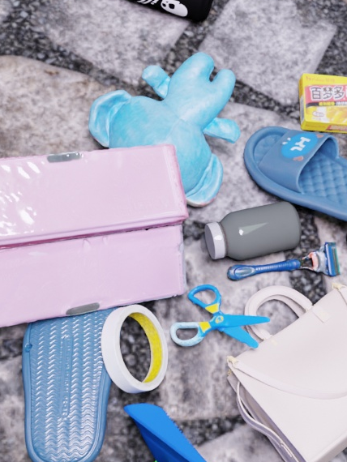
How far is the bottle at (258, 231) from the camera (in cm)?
89.5
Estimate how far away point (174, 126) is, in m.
0.849
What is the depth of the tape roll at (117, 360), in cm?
80.6
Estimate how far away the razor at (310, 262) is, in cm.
90.9
